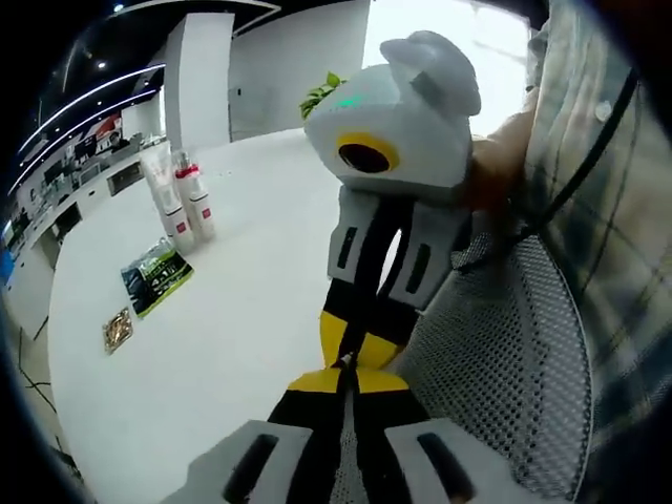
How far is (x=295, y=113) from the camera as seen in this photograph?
2.33 m

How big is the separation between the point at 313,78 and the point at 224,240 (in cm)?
274.8

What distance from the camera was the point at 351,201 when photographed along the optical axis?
0.465 ft

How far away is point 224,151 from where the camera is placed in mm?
857

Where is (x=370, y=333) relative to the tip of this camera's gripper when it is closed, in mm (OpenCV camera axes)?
(16, -12, -3)

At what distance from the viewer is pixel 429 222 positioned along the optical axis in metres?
0.11

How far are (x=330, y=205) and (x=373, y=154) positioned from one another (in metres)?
0.37

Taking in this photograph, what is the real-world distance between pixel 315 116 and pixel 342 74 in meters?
2.75

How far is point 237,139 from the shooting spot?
2848 millimetres

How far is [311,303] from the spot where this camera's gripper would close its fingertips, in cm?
14.1

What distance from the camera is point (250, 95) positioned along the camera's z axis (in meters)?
2.29

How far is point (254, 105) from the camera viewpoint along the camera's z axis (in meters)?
2.40

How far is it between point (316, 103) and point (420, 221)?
3.494 ft

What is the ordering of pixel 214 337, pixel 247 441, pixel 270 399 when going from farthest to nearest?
pixel 214 337, pixel 270 399, pixel 247 441

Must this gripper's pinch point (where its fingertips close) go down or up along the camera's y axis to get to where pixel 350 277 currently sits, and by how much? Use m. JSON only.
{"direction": "up", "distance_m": 0.043}

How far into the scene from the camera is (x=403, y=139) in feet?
0.23

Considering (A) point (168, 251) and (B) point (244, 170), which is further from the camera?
(B) point (244, 170)

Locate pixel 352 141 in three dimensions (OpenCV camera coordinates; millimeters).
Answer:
(3, -51, 81)

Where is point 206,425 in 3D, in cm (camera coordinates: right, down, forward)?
(-13.1, 15.0, 13.4)

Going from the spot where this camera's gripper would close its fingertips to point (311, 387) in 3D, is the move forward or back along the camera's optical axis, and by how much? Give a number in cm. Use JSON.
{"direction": "back", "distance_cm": 4.1}

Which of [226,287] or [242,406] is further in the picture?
[226,287]

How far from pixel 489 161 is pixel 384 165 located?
9.1 centimetres

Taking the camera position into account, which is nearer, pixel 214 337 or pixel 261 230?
pixel 214 337

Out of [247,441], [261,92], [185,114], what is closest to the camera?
[247,441]

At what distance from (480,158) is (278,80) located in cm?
322.8

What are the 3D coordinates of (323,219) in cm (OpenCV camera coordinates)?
(-4.1, -8.3, 40.3)

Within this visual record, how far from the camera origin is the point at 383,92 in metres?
0.06
